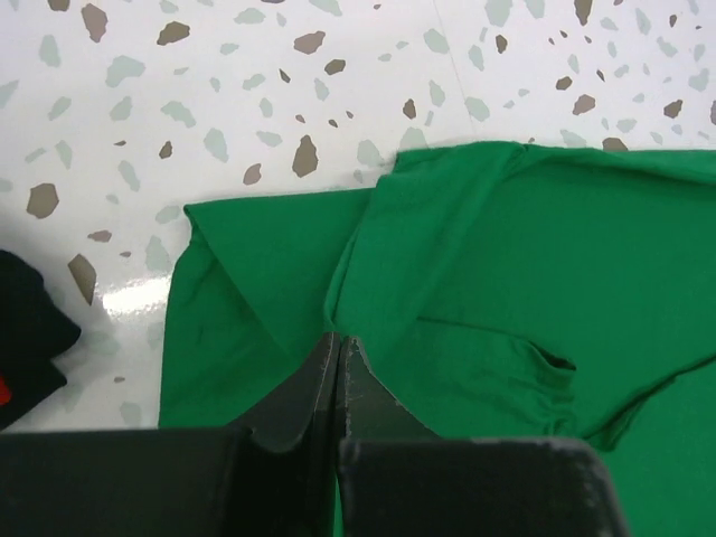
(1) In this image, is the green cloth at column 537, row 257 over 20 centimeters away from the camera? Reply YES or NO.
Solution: YES
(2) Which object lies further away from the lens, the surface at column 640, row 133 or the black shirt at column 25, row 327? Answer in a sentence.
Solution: The surface at column 640, row 133 is further away.
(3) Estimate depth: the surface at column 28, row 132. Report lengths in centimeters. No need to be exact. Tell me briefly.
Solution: Estimated at 22 centimeters.
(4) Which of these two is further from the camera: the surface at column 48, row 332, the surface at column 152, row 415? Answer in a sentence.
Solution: The surface at column 152, row 415, it's more distant.
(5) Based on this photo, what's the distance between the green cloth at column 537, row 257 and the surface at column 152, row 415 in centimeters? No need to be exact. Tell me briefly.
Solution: Close to 25 centimeters.
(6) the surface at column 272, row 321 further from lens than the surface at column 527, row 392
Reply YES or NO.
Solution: NO
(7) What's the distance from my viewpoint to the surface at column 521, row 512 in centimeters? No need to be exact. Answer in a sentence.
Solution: I'd say 3 centimeters.
